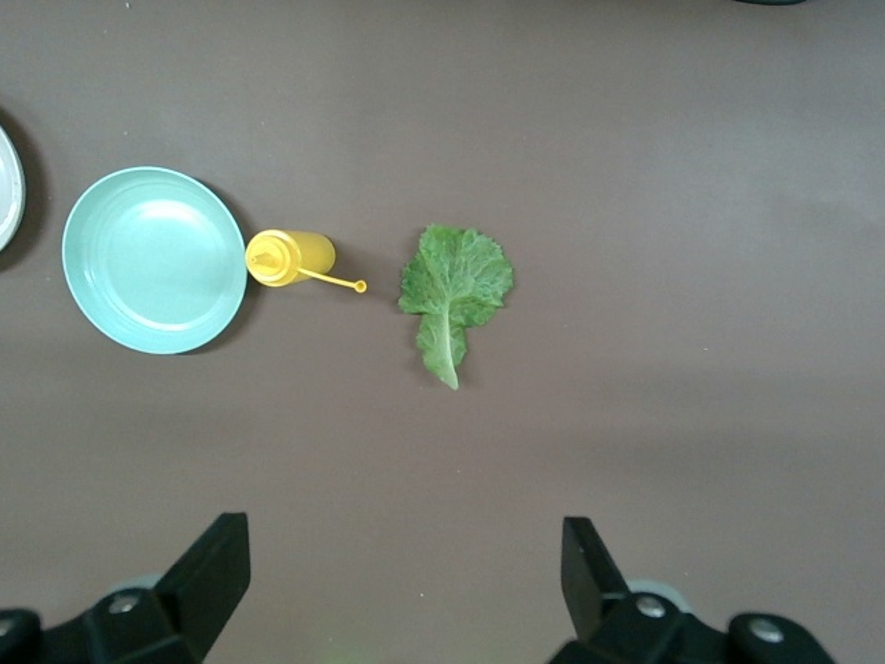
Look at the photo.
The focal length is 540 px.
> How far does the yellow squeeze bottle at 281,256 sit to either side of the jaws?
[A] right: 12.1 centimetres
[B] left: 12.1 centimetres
B
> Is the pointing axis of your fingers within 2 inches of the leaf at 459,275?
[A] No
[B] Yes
A
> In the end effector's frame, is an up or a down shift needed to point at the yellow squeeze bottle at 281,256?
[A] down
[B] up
B
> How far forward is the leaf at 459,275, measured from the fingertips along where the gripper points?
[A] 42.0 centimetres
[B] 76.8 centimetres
A
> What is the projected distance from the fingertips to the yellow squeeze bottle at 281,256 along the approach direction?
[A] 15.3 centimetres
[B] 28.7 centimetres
B
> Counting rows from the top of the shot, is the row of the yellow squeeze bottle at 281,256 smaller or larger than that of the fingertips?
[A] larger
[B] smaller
B
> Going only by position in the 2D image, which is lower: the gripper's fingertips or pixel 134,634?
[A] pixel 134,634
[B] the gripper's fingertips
A
